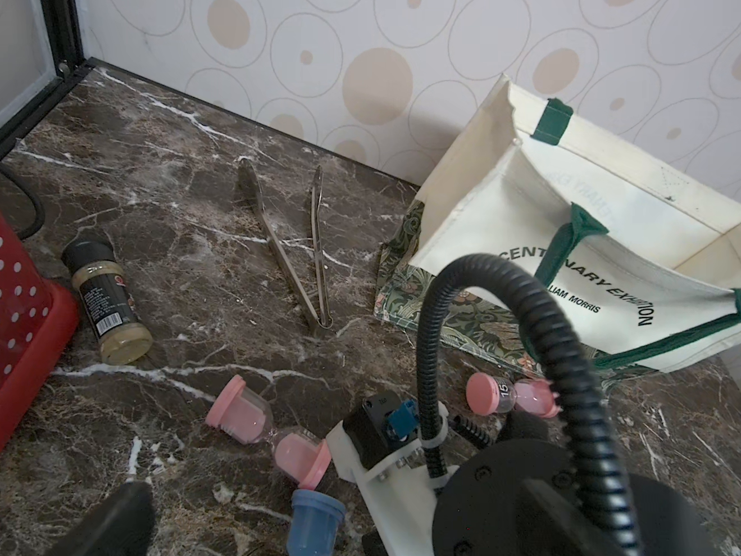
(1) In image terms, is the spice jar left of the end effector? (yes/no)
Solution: Yes
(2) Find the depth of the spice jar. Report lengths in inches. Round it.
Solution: Looks like 12 inches.
